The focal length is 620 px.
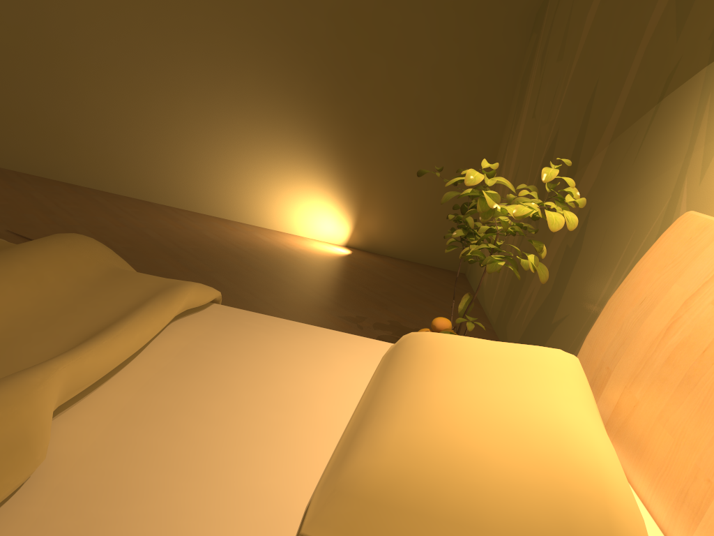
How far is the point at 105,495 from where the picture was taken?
2.72 ft

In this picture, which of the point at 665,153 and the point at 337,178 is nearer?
the point at 665,153

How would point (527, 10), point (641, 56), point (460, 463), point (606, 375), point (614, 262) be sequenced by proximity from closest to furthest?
point (460, 463)
point (606, 375)
point (614, 262)
point (641, 56)
point (527, 10)

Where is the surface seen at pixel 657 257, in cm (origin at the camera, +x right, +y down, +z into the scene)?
(72, -3, 148)

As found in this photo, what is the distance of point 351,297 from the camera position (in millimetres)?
3277

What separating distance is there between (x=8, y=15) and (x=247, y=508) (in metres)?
4.46

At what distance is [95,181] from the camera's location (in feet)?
14.5

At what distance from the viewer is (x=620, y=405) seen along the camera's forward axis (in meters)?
1.32

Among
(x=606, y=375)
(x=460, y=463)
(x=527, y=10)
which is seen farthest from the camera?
(x=527, y=10)

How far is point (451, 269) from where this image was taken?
4.47 meters

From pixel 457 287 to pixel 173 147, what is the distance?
7.18 ft

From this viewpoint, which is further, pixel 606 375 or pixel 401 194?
pixel 401 194

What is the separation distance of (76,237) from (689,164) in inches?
64.0

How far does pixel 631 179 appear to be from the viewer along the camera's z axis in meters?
2.01

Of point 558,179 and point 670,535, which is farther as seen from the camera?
point 558,179

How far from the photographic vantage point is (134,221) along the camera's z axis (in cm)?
380

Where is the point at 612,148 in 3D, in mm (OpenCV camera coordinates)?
(919, -430, 2224)

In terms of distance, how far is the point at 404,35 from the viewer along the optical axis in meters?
4.10

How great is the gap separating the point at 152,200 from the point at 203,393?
3.56 m

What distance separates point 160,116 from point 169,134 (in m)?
0.14

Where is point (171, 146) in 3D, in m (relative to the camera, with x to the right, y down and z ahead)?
(-1.30, -0.85, 4.33)

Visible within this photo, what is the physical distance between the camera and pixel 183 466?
3.04ft

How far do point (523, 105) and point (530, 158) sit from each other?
24.5 inches
